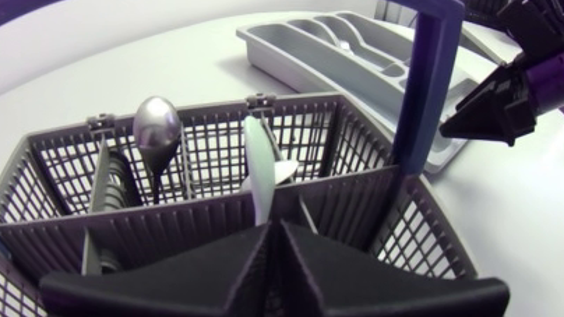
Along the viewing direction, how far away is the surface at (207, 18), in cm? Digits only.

68.4

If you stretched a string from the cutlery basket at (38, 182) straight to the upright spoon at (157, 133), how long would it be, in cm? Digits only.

9.6

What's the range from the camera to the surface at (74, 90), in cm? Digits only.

41.3

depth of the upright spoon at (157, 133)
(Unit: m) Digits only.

0.177

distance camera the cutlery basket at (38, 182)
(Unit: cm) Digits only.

16.7

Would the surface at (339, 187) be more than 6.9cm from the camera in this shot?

Yes

